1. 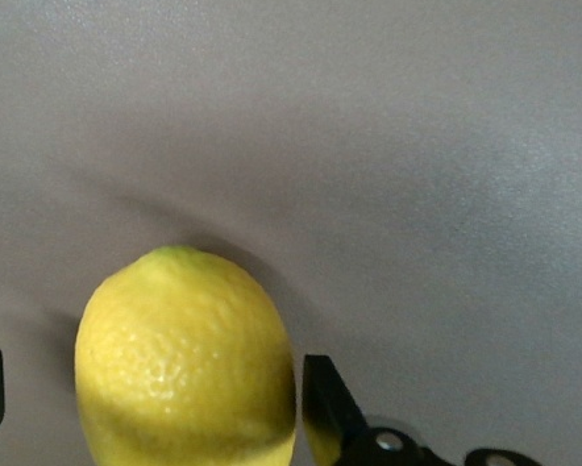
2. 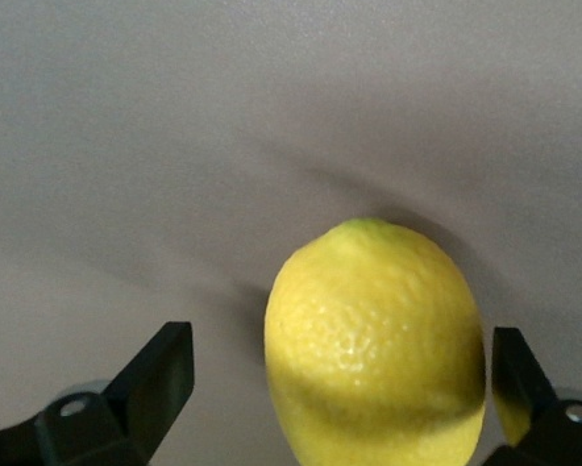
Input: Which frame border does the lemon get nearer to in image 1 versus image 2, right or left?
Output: left
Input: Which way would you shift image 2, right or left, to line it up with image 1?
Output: left
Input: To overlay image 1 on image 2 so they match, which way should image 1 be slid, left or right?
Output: right
